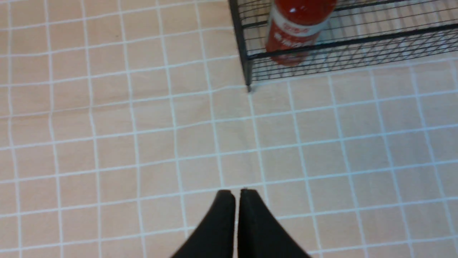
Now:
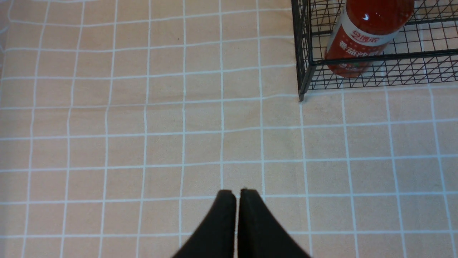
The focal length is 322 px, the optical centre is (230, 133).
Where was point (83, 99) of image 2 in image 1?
[23, 107]
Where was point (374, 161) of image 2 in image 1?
[323, 143]
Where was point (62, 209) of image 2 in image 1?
[15, 222]
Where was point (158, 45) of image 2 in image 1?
[98, 42]
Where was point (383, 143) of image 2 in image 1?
[331, 126]
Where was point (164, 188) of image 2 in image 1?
[120, 191]
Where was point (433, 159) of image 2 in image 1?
[377, 137]
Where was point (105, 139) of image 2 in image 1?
[52, 147]
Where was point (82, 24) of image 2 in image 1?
[10, 26]
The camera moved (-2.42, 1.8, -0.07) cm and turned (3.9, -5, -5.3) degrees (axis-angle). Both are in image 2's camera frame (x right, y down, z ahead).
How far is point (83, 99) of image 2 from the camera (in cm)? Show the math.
Match in image 1: (23, 107)
Lens distortion: small
With the camera's turn undone = (23, 107) rotated by (-3.9, 5, 5.3) degrees = (64, 113)
Shift in x = 64 - 83 = -19 px
Pixels from centre = 64 - 230 = -166 px
Depth = (focal length * move right - pixels from centre * move ahead) / shift = (322 * (-2.42) - (-166) * (-0.07)) / (-19) = (-779.24 - 11.62) / (-19) = -790.86 / (-19) = 41.6 cm
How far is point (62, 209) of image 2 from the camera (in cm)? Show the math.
Match in image 1: (15, 222)
Lens distortion: small
With the camera's turn undone = (15, 222) rotated by (-3.9, 5, 5.3) degrees = (42, 222)
Shift in x = 42 - 62 = -20 px
Pixels from centre = 42 - 230 = -188 px
Depth = (focal length * move right - pixels from centre * move ahead) / shift = (322 * (-2.42) - (-188) * (-0.07)) / (-20) = (-779.24 - 13.16) / (-20) = -792.4 / (-20) = 39.6 cm
